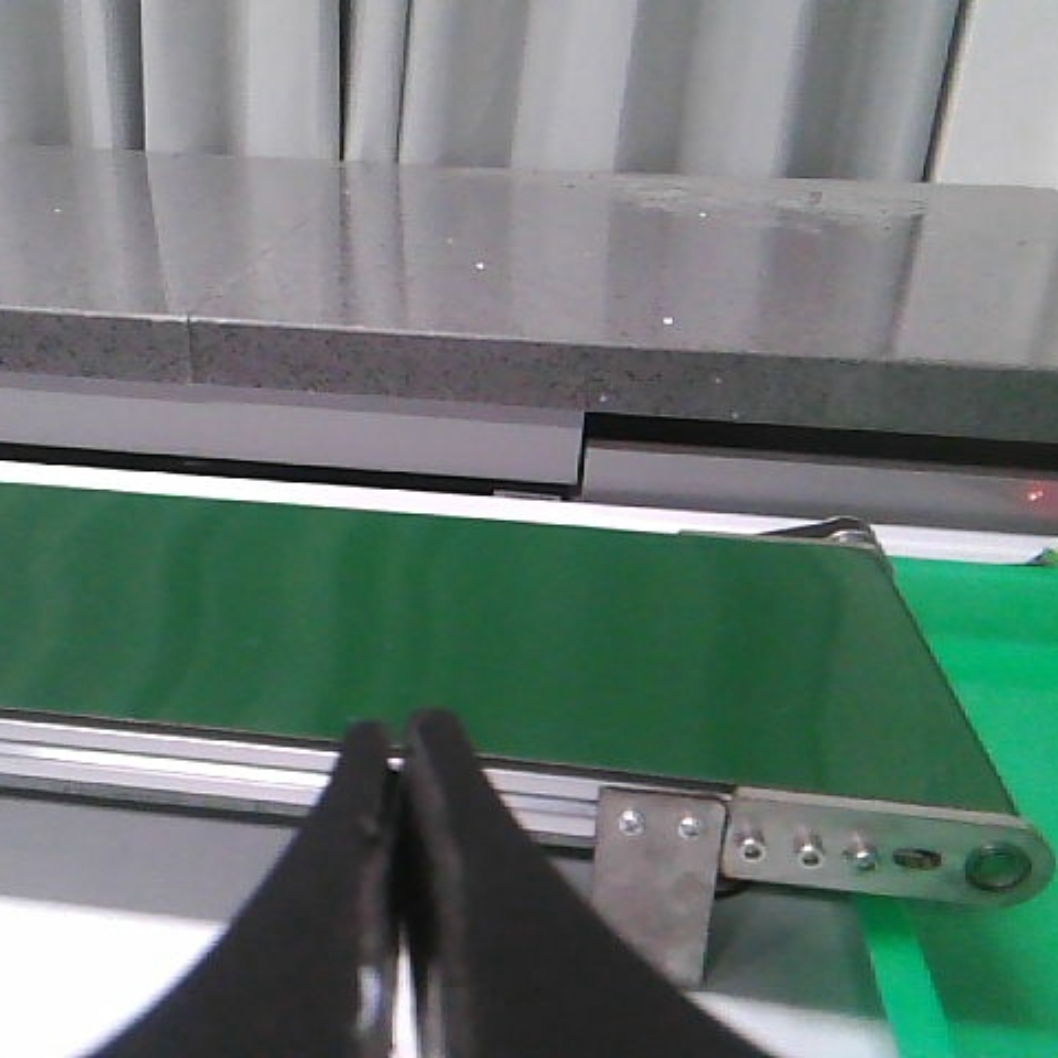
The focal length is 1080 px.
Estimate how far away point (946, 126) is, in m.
1.048
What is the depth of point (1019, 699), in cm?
45.2
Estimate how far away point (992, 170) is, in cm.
105.1
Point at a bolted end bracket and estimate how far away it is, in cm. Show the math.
Location: (655, 838)
Edge pixels: (593, 881), (714, 892)
Size in pixels = √((714 - 593)² + (892 - 881)²) = 121 px
Real size ≈ 3.3 cm
Distance from the camera = focal length × real size / size in pixels = 1080 × 3.3 / 121 = 29.5 cm
